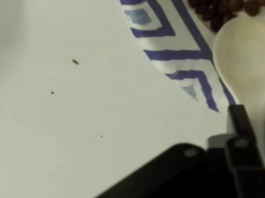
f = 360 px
the pale cream spoon at pixel column 248, row 50 / the point at column 240, row 158 distance	3.1 in
depth reading for the point at column 223, row 3	7.3 in
estimated 3D distance, the point at column 215, row 131 to the point at column 223, row 3	3.6 in
more remote of the point at column 240, row 158 and the pale cream spoon at pixel column 248, row 50	the pale cream spoon at pixel column 248, row 50
camera depth of the point at column 51, row 193	14.9 in
lens-to-point at column 97, row 71 distance	10.5 in
